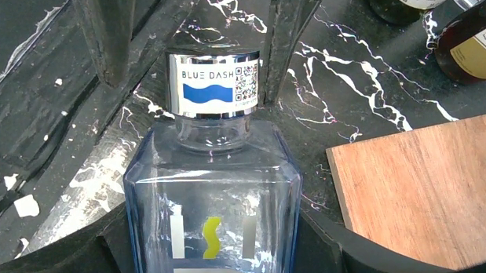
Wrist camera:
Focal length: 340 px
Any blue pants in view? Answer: No.
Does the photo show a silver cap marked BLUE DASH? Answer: Yes.
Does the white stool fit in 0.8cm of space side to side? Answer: I can't answer that: there isn't a white stool in the photo.
